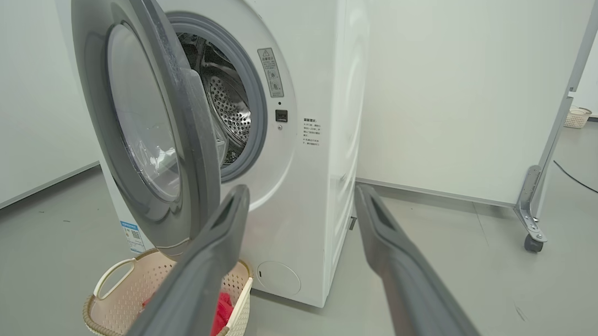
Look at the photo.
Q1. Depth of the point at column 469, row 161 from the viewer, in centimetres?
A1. Maybe 91.9 centimetres.

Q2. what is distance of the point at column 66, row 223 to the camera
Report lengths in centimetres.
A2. Roughly 90.2 centimetres from the viewpoint.

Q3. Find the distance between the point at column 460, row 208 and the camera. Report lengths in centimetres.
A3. The point at column 460, row 208 sits about 101.0 centimetres away.

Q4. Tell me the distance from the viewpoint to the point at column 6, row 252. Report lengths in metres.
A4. Maybe 0.748 metres.

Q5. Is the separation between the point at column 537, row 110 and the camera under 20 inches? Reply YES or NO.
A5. NO.

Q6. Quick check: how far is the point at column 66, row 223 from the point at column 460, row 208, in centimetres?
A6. 143.8 centimetres or so.

